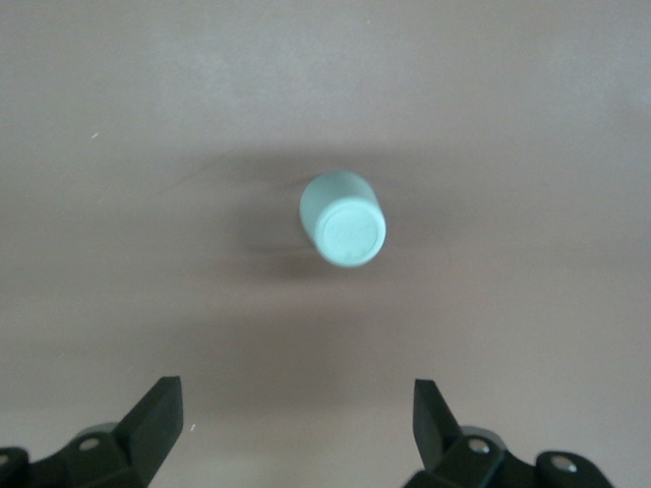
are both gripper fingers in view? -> Yes, both fingers are visible at the bottom of the frame.
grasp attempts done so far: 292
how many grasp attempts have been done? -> 292 grasp attempts
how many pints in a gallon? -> 8 pints
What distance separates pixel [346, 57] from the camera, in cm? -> It's roughly 34.5 centimetres from the lens.
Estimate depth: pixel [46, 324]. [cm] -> Pixel [46, 324] sits about 39.2 centimetres away.
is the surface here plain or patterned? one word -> Plain
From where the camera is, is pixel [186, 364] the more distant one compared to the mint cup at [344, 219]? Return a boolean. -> true
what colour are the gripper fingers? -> The gripper fingers are black.
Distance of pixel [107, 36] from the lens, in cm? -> It's 32.1 centimetres away.
